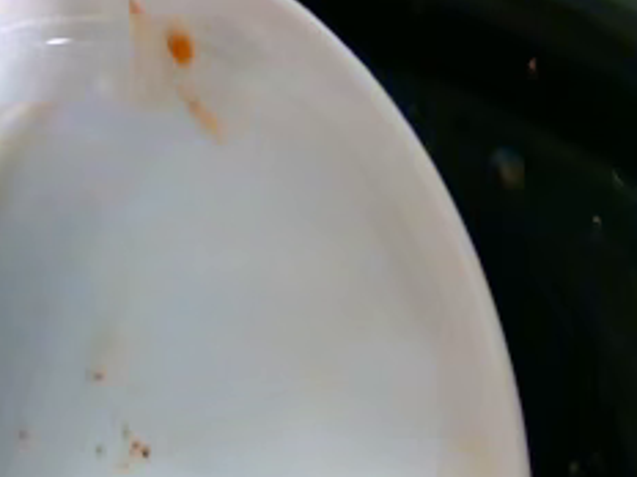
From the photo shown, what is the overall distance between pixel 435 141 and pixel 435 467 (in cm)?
4.6

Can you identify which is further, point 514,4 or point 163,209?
point 163,209

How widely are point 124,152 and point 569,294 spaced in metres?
0.082

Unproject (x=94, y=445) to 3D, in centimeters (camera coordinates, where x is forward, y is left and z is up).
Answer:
(15.5, 3.6, -3.5)

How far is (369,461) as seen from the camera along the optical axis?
4.86 inches

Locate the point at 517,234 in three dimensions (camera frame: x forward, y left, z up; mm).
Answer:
(120, -27, 1)

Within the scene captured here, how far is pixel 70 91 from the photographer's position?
16.8cm

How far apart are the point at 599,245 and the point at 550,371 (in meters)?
0.018

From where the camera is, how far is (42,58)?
0.559 feet

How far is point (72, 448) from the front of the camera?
0.158 metres

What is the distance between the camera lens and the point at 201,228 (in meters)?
0.148

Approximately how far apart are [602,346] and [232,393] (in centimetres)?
5.9

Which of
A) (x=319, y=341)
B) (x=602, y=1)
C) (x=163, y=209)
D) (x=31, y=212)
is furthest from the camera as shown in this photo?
(x=31, y=212)

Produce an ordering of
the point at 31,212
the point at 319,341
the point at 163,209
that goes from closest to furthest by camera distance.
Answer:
the point at 319,341, the point at 163,209, the point at 31,212

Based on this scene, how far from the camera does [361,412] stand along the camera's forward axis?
0.125 metres

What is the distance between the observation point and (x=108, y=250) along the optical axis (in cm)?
16.1

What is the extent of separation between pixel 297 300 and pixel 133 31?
0.172 feet

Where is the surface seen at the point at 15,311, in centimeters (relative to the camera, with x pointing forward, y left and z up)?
(17.3, 5.2, -1.4)

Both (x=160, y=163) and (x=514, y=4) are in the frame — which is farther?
(x=160, y=163)

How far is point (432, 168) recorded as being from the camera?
0.119 meters

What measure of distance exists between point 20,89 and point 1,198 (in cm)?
2.0

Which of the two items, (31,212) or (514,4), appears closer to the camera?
(514,4)

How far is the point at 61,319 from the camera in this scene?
16.6 centimetres
